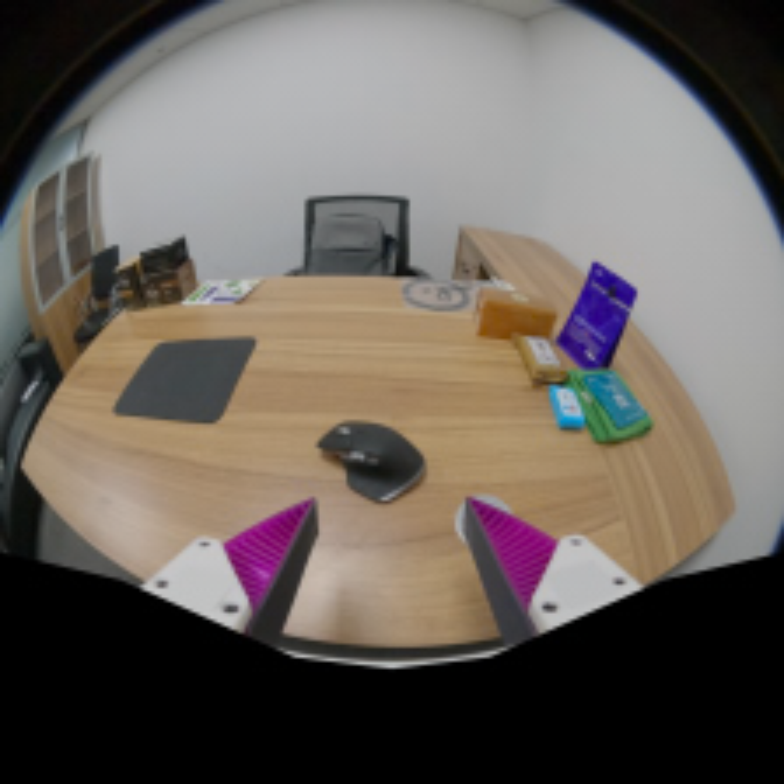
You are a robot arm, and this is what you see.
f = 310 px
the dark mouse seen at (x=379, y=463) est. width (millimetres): 106
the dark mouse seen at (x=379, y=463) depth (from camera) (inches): 12.0
